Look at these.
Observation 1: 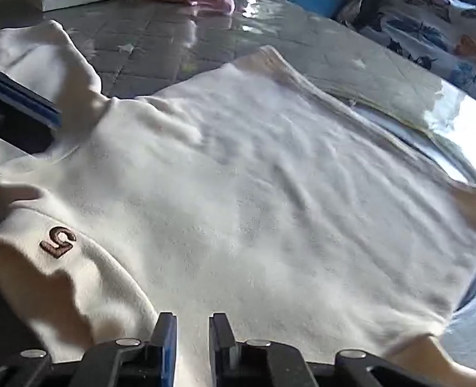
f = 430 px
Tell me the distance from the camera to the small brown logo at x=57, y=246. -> It's about 19.4 centimeters away.
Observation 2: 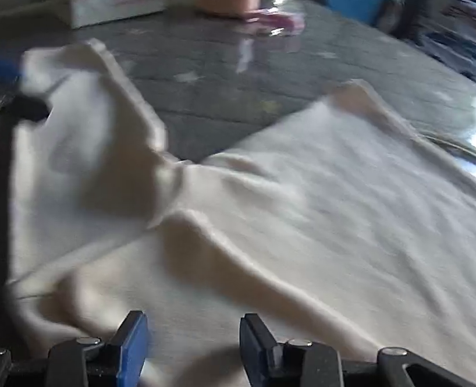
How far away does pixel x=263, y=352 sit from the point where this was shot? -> 9.6 centimeters or so.
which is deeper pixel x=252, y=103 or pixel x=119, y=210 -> It would be pixel x=252, y=103.
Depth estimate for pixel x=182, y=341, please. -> It's 16.5 centimeters away.
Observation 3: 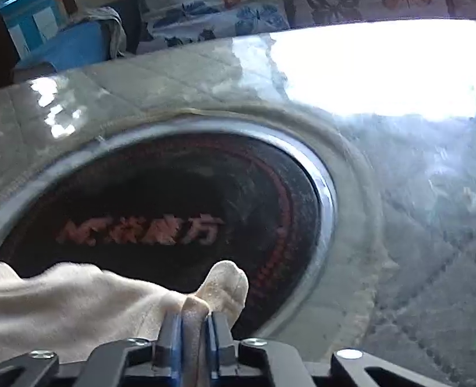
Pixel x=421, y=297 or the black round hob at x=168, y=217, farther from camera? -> The black round hob at x=168, y=217, it's more distant.
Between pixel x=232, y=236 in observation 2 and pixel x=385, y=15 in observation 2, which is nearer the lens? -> Pixel x=232, y=236 in observation 2 is the nearer one.
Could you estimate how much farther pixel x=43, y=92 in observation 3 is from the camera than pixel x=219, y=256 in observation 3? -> Estimated 31.6 centimeters.
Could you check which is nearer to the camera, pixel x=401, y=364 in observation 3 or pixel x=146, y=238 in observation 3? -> I'd say pixel x=401, y=364 in observation 3.
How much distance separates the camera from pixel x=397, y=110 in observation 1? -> 45.0 centimeters.
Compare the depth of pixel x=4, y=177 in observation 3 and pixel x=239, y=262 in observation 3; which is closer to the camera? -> Closer: pixel x=239, y=262 in observation 3
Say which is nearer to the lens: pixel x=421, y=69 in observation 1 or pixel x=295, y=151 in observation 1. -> That's pixel x=295, y=151 in observation 1.
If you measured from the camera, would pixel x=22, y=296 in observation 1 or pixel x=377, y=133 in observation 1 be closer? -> Pixel x=22, y=296 in observation 1 is in front.
